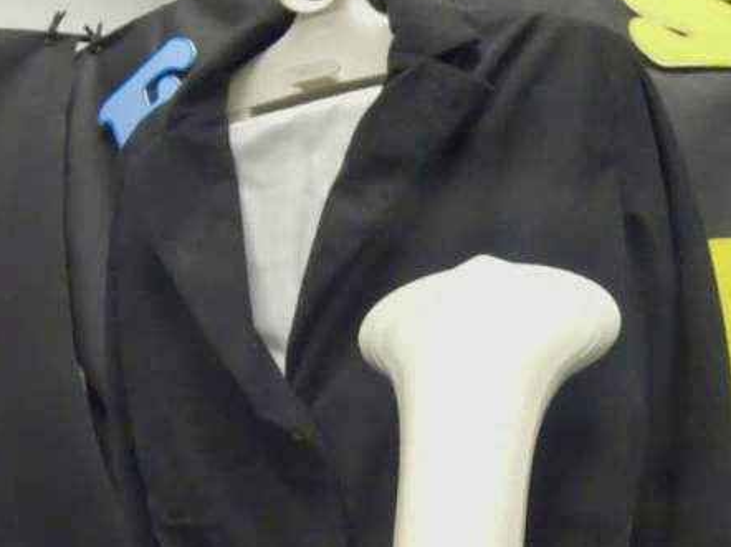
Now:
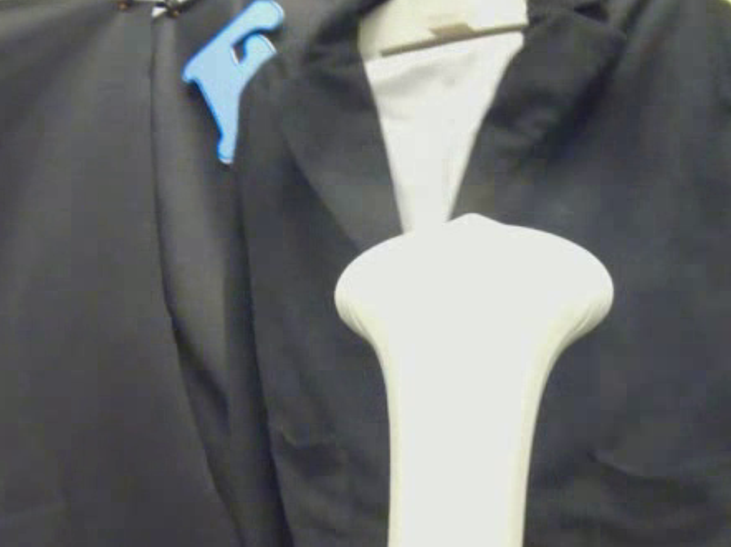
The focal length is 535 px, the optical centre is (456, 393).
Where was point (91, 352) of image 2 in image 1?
[6, 404]
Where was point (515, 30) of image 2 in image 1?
[377, 82]
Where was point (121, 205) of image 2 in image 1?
[34, 253]
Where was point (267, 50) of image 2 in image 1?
[169, 95]
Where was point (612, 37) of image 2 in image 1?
[475, 87]
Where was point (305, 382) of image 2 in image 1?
[174, 461]
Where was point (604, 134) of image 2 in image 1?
[459, 200]
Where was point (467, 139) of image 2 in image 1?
[316, 212]
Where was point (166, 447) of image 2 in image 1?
[81, 499]
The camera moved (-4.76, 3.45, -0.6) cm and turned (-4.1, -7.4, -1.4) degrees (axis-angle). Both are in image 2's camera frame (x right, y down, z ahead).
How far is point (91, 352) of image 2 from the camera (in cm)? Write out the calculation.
Same point in image 1: (6, 404)
Lens distortion: too large to triangulate
Depth by eye ~ 75.2 cm
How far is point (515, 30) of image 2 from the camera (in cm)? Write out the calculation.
Same point in image 1: (377, 82)
Lens distortion: too large to triangulate
Depth by eye ~ 26.8 cm
